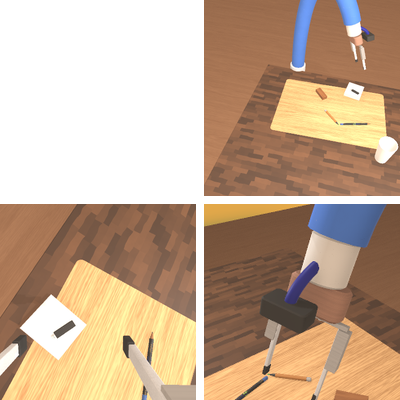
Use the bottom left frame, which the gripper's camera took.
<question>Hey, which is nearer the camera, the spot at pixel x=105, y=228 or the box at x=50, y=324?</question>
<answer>the box at x=50, y=324</answer>
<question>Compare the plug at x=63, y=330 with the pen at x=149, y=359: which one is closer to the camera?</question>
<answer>the plug</answer>
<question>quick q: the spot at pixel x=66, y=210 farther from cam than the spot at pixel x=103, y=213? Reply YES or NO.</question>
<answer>YES</answer>
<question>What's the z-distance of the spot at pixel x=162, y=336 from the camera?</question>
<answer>38 centimetres</answer>
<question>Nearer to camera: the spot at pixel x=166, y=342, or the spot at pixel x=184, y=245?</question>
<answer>the spot at pixel x=166, y=342</answer>
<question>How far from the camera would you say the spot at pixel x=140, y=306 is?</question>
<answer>38 centimetres</answer>
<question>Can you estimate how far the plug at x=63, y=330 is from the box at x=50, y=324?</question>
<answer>3 centimetres</answer>
